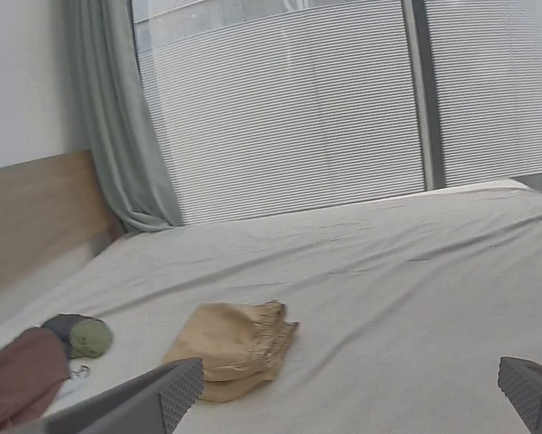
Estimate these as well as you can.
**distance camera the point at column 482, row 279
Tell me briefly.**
From where the picture was taken, the point at column 482, row 279 is about 0.60m away.

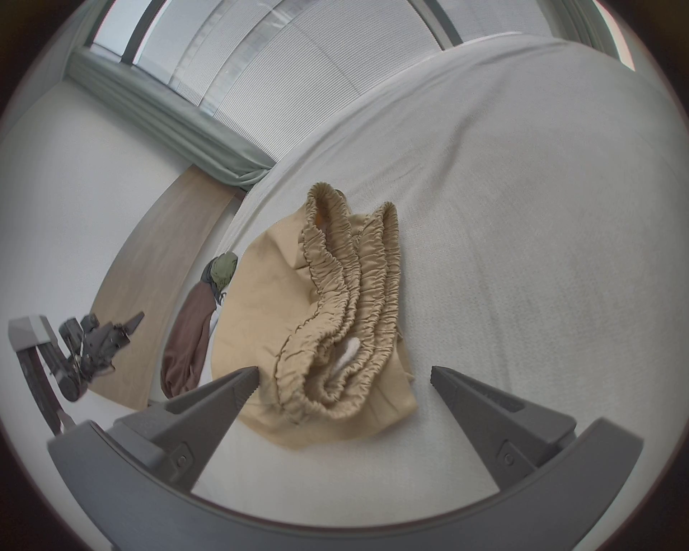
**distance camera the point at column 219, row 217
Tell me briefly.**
From where the picture was taken, the point at column 219, row 217 is about 1.06m away.

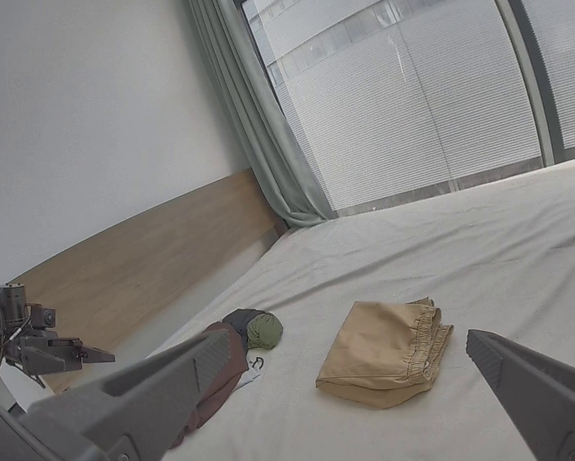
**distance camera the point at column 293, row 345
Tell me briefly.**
From where the picture was taken, the point at column 293, row 345 is about 0.67m away.

